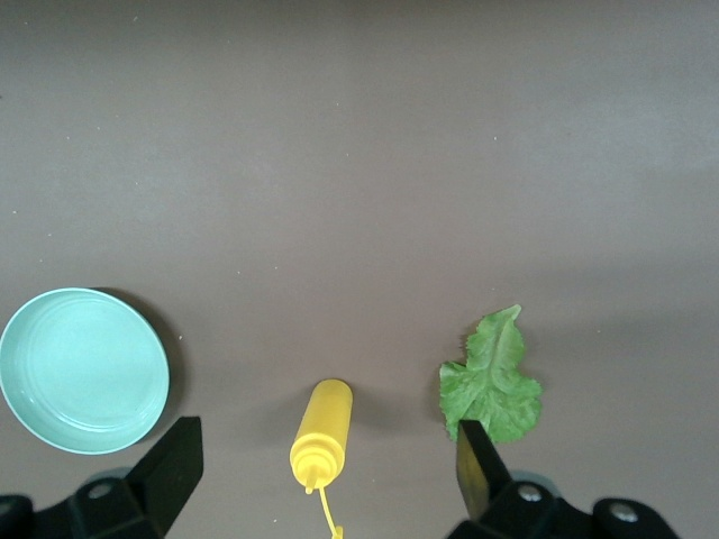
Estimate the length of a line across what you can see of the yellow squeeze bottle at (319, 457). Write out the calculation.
Physical span ≈ 4.7 cm
Edges: (290, 455), (345, 459)
Apparent span = √((345 - 290)² + (459 - 455)²) = 55 px
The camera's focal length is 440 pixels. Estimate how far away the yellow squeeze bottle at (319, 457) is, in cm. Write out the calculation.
Distance from the camera = focal length · physical span / apparent span = 440 · 4.7 / 55 = 37.6 cm
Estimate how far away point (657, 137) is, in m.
0.452
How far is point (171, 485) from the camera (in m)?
0.125
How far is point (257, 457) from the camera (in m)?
0.524
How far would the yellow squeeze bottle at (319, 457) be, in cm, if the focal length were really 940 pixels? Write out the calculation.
Distance from the camera = focal length · physical span / apparent span = 940 · 4.7 / 55 = 80.3 cm
